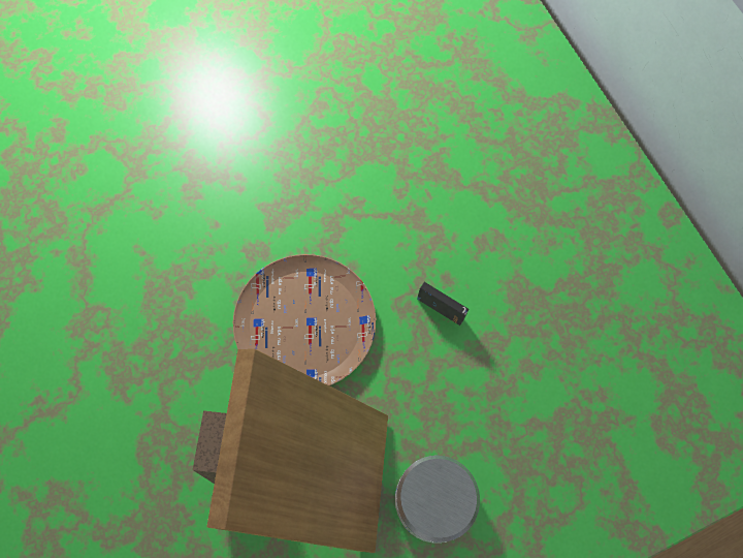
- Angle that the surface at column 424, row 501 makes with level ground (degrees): 0
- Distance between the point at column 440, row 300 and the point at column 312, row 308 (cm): 14.7
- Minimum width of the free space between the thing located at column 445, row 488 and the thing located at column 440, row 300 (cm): 15.3
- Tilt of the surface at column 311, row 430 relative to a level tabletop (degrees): 61
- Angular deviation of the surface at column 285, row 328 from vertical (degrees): 90
